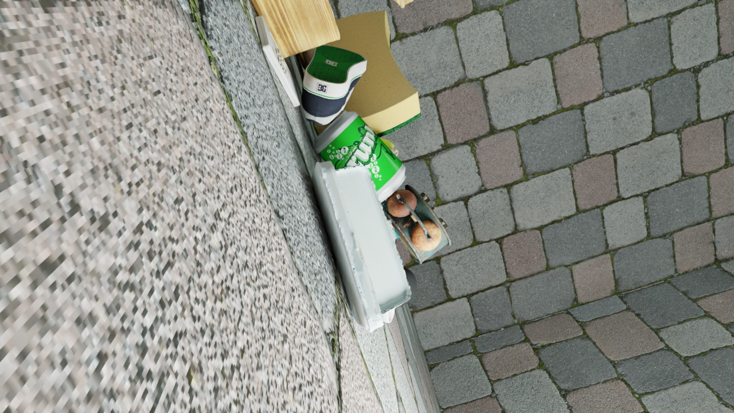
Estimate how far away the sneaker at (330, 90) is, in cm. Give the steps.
Edge pixels: (345, 49), (310, 120)
True span across the line of sight ≈ 12.5 cm
Span in the image = √((345 − 310)² + (120 − 49)²) = 79 px
Focal length ≈ 530 px
Distance = focal length × true span / span in the image = 530 × 12.5 / 79 = 83.9 cm
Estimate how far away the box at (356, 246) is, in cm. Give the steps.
Edge pixels: (329, 161), (379, 327)
True span across the line of sight ≈ 22.2 cm
Span in the image = √((379 − 329)² + (327 − 161)²) = 173 px
Distance = focal length × true span / span in the image = 530 × 22.2 / 173 = 68.0 cm
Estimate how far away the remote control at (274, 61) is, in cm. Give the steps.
Edge pixels: (255, 18), (299, 106)
True span across the line of sight ≈ 13.0 cm
Span in the image = √((299 − 255)² + (106 − 18)²) = 98 px
Distance = focal length × true span / span in the image = 530 × 13.0 / 98 = 70.3 cm
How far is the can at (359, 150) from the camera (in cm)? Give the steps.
Edge pixels: (329, 124), (394, 192)
True span across the line of sight ≈ 14.7 cm
Span in the image = √((394 − 329)² + (192 − 124)²) = 94 px
Distance = focal length × true span / span in the image = 530 × 14.7 / 94 = 82.9 cm
